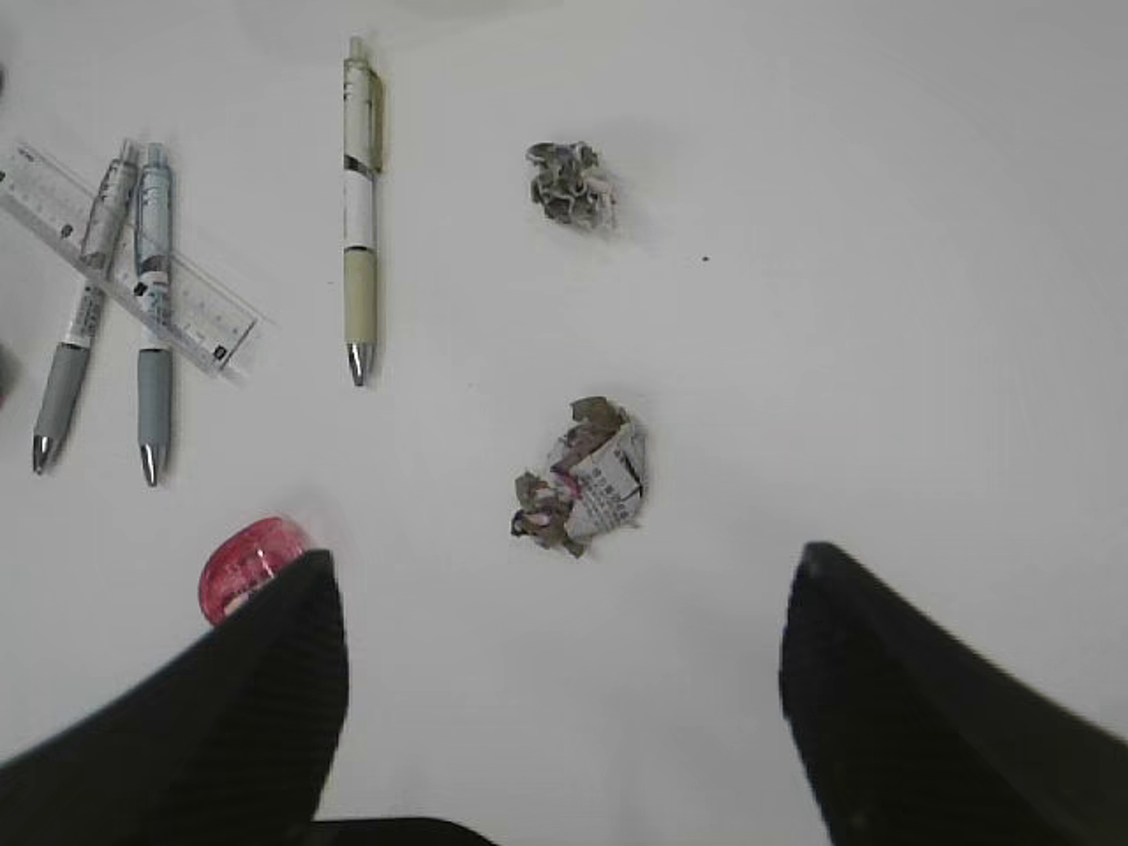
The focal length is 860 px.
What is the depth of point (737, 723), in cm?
28.6
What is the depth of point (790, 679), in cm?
11.6
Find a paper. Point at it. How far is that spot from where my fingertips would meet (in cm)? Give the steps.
Where the fingertips would meet: at (559, 572), depth ≈ 12.1 cm
Paper: at (589, 492), depth ≈ 29.4 cm
Ahead = object depth − fingertip depth = 29.4 − 12.1 = 17.3 cm
Right of the fingertips ≈ 0.8 cm
Down from the fingertips ≈ 0.9 cm
Total distance = √(ahead² + right² + down²) = √(17.3² + 0.8² + 0.9²) = 17.3 cm
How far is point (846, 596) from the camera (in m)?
0.100
